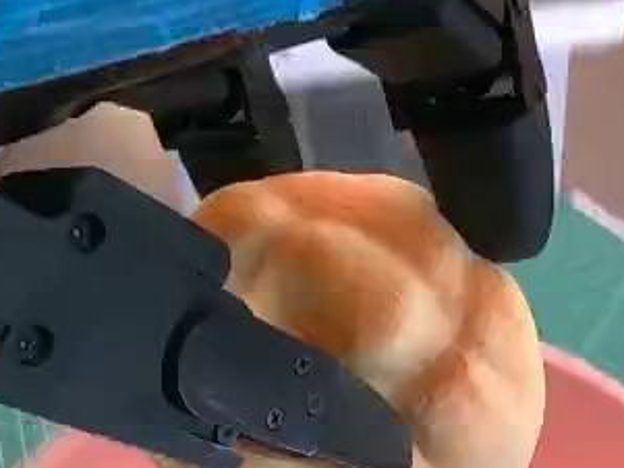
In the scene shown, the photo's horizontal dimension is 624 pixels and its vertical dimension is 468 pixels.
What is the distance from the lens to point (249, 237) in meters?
0.144

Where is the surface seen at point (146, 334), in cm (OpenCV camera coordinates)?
(-2.0, 1.2, 10.1)

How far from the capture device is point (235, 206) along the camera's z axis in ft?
0.483

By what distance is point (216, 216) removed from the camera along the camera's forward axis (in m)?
0.147

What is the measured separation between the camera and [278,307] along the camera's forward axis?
141mm

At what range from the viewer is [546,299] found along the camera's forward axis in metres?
0.431

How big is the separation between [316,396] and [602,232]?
1.353 ft

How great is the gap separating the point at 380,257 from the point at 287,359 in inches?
1.49

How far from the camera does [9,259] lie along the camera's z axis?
0.087 meters

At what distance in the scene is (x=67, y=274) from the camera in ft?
0.304

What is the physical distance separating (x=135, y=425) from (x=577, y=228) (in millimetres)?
429

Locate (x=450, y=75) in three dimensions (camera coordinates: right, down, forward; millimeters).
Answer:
(20, -23, 118)

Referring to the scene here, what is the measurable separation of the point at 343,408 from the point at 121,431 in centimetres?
3.0

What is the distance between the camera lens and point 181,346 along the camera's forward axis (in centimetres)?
10.1

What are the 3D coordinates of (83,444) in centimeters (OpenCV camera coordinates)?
(-6.2, 5.8, 23.1)

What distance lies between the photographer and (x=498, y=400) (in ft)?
0.463
